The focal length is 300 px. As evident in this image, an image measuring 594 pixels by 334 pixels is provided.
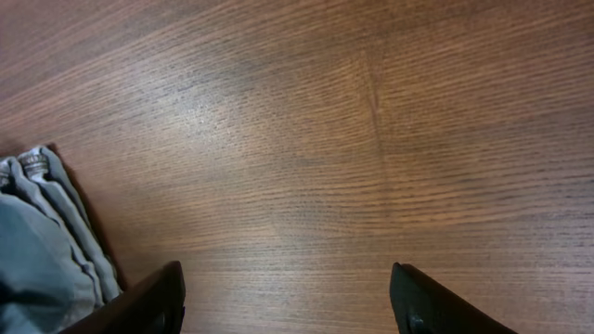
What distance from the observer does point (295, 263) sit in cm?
20.6

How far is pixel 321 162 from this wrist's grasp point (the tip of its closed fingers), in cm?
9.3

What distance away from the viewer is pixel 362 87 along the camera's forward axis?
0.159 m

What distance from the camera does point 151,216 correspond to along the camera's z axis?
0.769ft

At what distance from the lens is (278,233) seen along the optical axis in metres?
0.203

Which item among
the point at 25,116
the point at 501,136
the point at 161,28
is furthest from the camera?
the point at 25,116

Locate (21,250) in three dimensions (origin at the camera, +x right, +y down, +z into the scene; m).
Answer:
(-0.226, 0.071, 0.247)

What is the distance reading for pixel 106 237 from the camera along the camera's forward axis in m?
0.259

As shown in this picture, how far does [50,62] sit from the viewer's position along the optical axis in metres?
0.219

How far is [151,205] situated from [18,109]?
0.140 meters

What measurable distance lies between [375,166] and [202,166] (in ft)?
0.373

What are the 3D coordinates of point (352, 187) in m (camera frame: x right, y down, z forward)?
(0.034, 0.013, 0.177)

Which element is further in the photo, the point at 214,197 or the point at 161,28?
the point at 214,197

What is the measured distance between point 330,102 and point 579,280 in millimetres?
159

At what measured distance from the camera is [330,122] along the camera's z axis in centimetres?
17.0

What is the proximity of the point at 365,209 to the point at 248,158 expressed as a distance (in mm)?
79

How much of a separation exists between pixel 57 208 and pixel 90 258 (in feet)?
0.167

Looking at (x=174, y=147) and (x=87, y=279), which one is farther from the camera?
(x=87, y=279)

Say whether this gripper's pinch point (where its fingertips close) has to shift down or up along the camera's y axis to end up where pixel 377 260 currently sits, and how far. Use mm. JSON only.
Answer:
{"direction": "down", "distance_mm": 24}

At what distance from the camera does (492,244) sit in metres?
0.163

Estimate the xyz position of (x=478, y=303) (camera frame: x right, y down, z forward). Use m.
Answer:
(0.108, 0.081, 0.175)

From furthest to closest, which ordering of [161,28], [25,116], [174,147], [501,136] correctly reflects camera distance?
[25,116], [174,147], [161,28], [501,136]

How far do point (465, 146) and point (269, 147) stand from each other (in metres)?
0.107

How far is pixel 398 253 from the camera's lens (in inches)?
7.12

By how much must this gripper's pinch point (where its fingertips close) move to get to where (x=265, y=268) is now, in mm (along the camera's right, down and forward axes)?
(-20, 39, 121)

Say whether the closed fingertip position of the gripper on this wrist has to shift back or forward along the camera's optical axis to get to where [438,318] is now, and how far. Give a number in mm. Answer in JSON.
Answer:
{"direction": "back", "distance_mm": 28}
